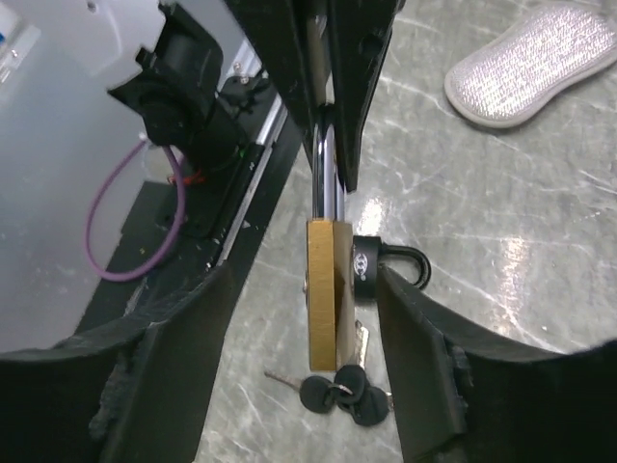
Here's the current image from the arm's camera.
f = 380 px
1. In three-dimensional space, how far apart are the spot at pixel 123,280 and the spot at pixel 233,412?
(A) 174 millimetres (B) 101 millimetres
A
2. What distance is the spot at pixel 436,131 from the camera at?
(A) 239 millimetres (B) 357 millimetres (C) 161 millimetres (D) 108 millimetres
B
3. Which is closer to the camera if you compare the spot at pixel 233,412 and the spot at pixel 23,442?
(A) the spot at pixel 233,412 (B) the spot at pixel 23,442
B
4. Is it the spot at pixel 123,280 or the spot at pixel 473,272 that's closer to the camera?
(A) the spot at pixel 123,280 (B) the spot at pixel 473,272
B
